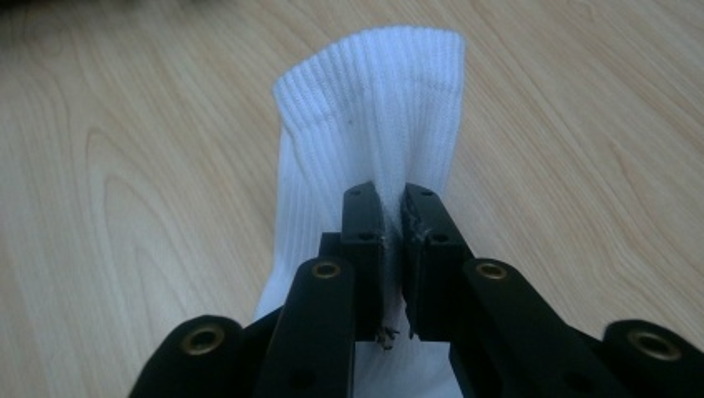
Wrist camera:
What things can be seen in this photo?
A sock, a gripper and a wood-grain surface
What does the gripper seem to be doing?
Grasping a sock
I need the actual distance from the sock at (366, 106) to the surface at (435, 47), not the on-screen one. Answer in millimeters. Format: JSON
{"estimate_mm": 40}
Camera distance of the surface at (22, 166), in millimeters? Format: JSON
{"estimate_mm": 164}
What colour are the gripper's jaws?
Black
